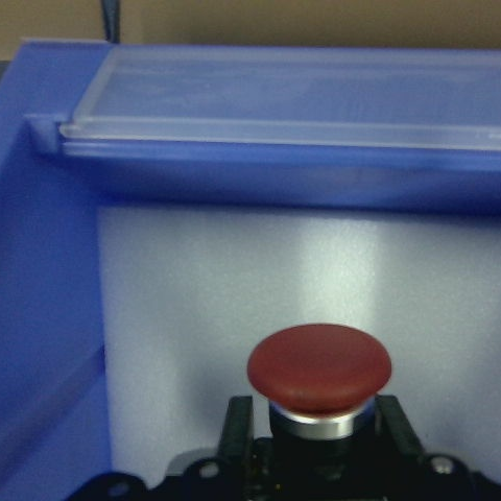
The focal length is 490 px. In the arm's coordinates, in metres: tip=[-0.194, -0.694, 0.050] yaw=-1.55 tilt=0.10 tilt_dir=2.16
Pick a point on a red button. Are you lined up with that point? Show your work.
Red button: at (314, 370)
Going straight down, the gripper lands at: (312, 425)
Offset right in the picture ≈ 0.001 m
Offset up in the picture ≈ 0.028 m
Picture right, in the arm's axes = (cos(yaw), sin(yaw)) = (cos(-1.55), sin(-1.55)) = (0.021, -1.000)
Picture up, in the arm's axes = (-sin(yaw), cos(yaw)) = (1.000, 0.021)
Move = offset right × picture right + offset up × picture up = 0.001 × (0.021, -1.000) + 0.028 × (1.000, 0.021) = (0.028, 0.000) m
Target = tip + move = (-0.194, -0.694) + (0.028, 0.000) = (-0.166, -0.694) m
Length of the move = √(0.028² + 0.000²) = 0.028 m
Lined up (within 0.02 m)? 0.028 ≥ 0.02, so no
